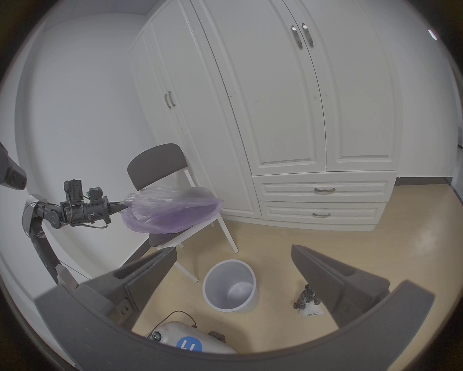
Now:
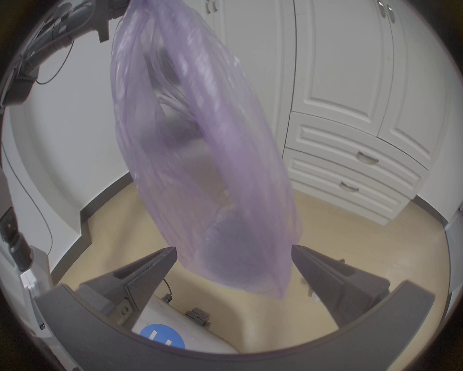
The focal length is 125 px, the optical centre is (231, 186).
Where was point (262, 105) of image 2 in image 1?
[231, 176]
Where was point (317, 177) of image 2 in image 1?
[291, 215]
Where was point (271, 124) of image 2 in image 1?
[242, 187]
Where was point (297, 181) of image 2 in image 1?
[278, 221]
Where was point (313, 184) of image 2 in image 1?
[292, 220]
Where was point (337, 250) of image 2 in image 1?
hidden
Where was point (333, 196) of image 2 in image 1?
[312, 224]
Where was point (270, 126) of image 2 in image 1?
[242, 189]
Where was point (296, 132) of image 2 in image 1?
[262, 189]
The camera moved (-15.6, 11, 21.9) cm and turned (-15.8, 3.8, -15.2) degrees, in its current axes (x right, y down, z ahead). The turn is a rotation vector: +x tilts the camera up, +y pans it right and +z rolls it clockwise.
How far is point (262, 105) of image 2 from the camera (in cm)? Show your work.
Same point in image 1: (231, 176)
Lens distortion: too large to triangulate
Depth by eye ≈ 53.5 cm
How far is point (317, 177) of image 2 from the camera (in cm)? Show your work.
Same point in image 1: (291, 215)
Lens distortion: too large to triangulate
Depth by eye ≈ 59.3 cm
